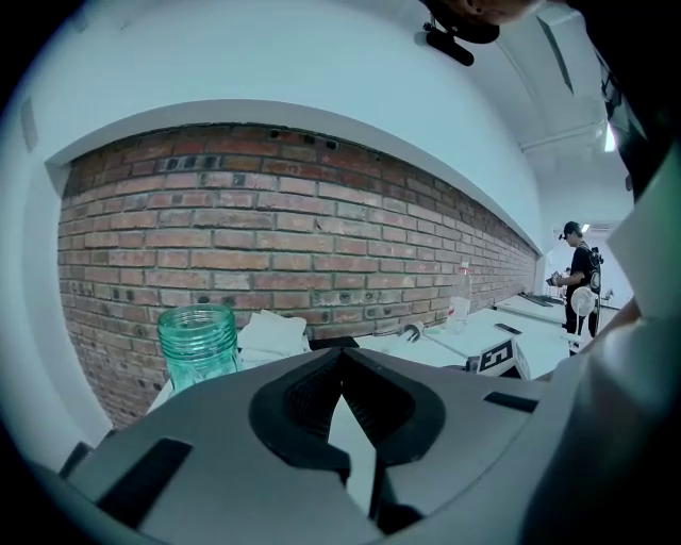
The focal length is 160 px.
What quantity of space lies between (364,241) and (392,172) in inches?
11.52

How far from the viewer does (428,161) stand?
1.530 ft

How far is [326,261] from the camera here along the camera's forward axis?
1.589ft

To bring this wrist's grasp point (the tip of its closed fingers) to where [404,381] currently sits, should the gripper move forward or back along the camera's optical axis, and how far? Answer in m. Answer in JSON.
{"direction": "back", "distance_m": 0.052}

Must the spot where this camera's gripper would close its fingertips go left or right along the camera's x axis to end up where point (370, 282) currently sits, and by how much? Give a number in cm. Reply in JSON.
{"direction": "right", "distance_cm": 9.4}

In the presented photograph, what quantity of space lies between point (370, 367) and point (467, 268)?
0.718 metres

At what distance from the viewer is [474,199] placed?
0.750 metres

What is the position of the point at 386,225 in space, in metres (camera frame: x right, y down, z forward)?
(0.162, -0.167, 0.547)

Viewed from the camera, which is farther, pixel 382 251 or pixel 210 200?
pixel 382 251

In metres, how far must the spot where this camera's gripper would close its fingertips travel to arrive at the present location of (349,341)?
0.435

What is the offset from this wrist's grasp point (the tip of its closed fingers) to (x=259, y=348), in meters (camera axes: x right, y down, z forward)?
(-0.196, 0.123, 0.215)

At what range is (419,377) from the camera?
0.060 meters

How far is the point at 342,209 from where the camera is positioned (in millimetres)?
485

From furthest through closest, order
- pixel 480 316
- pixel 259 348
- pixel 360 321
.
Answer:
pixel 480 316 → pixel 360 321 → pixel 259 348

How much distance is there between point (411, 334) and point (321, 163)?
0.641m

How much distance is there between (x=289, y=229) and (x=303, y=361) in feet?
1.357

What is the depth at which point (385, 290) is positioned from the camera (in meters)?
0.574

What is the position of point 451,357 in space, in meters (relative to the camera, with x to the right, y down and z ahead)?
(0.353, 0.273, 0.420)

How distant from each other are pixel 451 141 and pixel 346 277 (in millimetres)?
693

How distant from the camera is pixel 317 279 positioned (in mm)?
482

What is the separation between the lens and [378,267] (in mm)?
552

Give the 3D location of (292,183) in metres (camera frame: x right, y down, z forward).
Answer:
(-0.143, -0.257, 0.422)

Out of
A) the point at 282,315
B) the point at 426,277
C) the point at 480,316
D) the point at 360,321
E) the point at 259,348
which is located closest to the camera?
the point at 259,348

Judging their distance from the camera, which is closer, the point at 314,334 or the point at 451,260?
the point at 314,334

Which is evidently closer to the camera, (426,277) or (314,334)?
(314,334)

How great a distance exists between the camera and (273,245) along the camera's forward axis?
426 mm

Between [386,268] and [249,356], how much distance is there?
493mm
